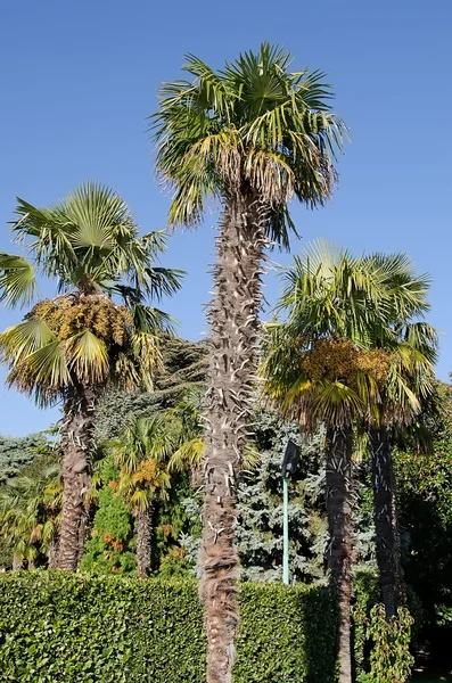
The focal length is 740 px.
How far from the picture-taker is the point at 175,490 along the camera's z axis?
72.8 feet

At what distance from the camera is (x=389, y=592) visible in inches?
531

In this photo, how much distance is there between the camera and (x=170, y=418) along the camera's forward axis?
22281 millimetres

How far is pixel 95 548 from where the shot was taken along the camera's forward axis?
22.3 metres

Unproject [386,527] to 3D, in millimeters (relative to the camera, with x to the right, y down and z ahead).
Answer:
(2957, 3429, 13539)

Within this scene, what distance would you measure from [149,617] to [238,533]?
1153cm

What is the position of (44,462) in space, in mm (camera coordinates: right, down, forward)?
(-7611, 5098, 30906)

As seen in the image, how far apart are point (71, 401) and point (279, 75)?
5.53 meters

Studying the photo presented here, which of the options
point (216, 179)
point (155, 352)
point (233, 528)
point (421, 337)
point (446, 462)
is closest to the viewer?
point (233, 528)

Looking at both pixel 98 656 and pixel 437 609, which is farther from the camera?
pixel 437 609

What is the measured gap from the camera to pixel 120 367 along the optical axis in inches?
434

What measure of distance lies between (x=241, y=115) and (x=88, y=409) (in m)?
4.88

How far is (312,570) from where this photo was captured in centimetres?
1983

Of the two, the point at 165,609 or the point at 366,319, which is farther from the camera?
the point at 366,319

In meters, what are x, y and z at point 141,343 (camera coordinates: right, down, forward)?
(-1.27, 0.03, 11.09)

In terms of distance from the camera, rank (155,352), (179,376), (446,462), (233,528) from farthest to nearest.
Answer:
1. (179,376)
2. (446,462)
3. (155,352)
4. (233,528)

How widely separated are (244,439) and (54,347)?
4.70 meters

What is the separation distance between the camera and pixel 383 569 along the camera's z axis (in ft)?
44.7

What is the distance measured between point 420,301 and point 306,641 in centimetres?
617

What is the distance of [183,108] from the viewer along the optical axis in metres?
7.37

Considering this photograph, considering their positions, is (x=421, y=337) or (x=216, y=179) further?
(x=421, y=337)

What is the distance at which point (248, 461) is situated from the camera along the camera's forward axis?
1894cm

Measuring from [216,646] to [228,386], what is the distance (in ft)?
6.90
